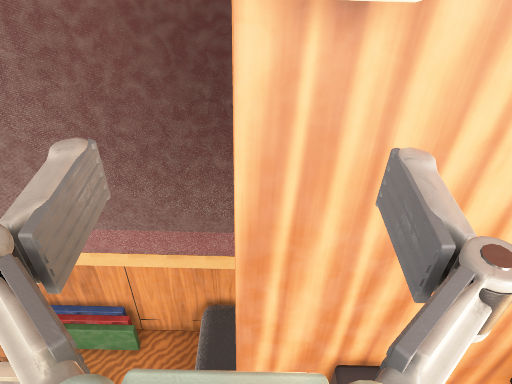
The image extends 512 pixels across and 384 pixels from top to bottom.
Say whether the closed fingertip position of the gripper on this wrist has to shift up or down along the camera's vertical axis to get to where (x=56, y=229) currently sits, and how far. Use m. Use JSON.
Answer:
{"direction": "down", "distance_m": 0.017}

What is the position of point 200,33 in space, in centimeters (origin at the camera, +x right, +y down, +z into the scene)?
(-14.4, -41.2, 101.6)

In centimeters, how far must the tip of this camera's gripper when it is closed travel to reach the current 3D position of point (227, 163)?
115.2

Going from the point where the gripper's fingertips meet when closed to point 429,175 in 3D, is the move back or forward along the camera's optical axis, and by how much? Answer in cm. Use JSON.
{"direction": "back", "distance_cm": 2.0}

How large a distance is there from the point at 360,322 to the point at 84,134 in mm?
1023

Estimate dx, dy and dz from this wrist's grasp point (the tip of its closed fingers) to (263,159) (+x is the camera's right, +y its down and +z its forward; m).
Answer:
(0.011, -0.023, 0.229)

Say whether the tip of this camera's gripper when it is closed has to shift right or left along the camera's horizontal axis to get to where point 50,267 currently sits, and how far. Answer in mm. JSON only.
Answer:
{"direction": "left", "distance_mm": 50}

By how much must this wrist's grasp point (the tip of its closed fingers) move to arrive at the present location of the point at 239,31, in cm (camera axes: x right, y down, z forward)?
(-0.8, -11.2, 15.5)

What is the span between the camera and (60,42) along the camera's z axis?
103.5 centimetres

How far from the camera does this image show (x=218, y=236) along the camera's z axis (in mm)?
1518

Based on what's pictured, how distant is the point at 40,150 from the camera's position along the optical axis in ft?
4.123

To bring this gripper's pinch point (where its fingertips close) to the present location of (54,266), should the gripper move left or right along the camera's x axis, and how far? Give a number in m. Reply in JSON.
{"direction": "left", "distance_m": 0.049}

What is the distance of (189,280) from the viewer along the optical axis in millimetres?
1727

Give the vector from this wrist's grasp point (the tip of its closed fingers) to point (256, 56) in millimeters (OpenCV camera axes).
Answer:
(5, -98, 167)

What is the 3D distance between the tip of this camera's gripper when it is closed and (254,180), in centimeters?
24.5

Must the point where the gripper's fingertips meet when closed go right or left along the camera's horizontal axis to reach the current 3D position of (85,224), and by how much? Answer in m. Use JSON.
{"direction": "left", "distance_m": 0.049}

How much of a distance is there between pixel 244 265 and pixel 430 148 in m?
0.240

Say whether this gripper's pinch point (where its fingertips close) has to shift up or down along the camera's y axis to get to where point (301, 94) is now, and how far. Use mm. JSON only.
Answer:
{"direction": "up", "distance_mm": 73}

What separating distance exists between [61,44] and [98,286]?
1.109 metres

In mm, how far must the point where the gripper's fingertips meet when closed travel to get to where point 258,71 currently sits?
196
